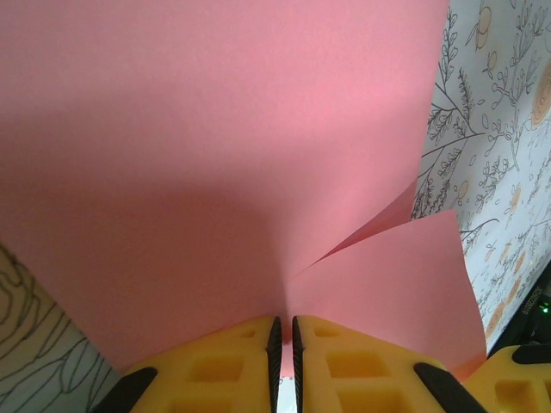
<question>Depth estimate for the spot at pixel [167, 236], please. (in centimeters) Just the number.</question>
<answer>6.5</answer>
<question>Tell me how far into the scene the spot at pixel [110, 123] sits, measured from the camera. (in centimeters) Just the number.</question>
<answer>5.3</answer>
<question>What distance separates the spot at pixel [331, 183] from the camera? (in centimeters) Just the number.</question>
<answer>9.2</answer>
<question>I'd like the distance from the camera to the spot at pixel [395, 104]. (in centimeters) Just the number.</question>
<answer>10.1</answer>
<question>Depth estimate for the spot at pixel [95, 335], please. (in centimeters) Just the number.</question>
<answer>6.1</answer>
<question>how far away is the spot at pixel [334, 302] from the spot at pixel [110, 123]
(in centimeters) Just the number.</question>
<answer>8.1</answer>
